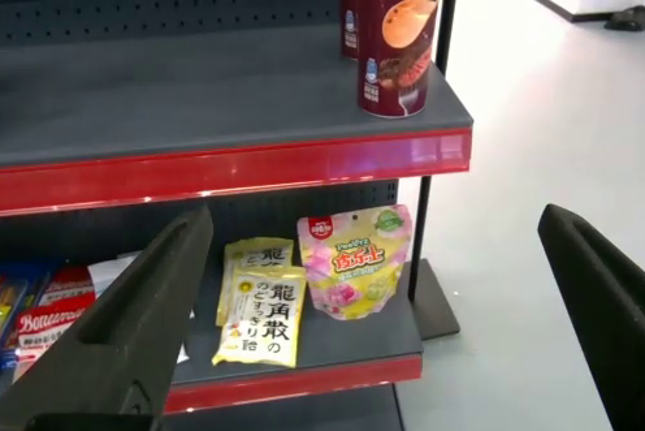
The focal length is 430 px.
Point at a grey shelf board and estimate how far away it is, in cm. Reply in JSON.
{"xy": [57, 103], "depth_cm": 43.8}
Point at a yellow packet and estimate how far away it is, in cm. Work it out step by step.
Position in the image: (259, 333)
Edges: (230, 312), (300, 321)
Span in the image = sqrt((300 - 230)^2 + (321 - 312)^2) = 71 px
True span: about 11.9 cm
Depth = focal length * true span / span in the image = 430 * 11.9 / 71 = 72.1 cm
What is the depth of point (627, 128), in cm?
212.6
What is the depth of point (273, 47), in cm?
53.8
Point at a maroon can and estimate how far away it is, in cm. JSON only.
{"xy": [395, 21], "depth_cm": 33.6}
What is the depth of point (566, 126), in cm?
211.6
